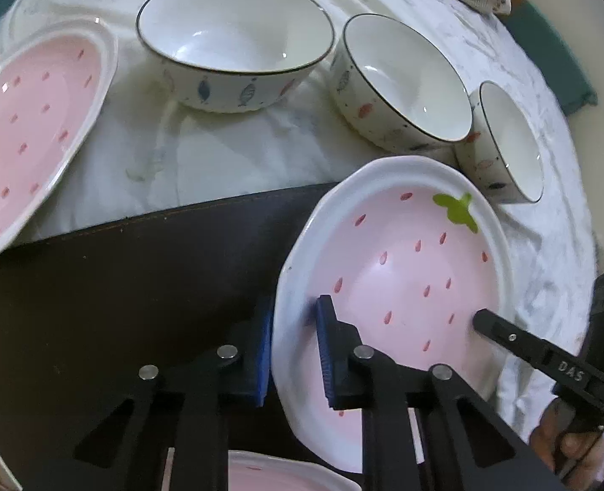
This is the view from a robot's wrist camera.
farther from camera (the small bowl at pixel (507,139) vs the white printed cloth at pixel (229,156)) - the small bowl
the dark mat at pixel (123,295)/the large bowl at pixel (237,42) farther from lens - the large bowl
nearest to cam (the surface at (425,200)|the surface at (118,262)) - the surface at (118,262)
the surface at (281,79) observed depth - 10cm
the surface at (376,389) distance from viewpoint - 6cm
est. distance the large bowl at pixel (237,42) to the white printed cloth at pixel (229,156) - 10cm
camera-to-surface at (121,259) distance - 10cm
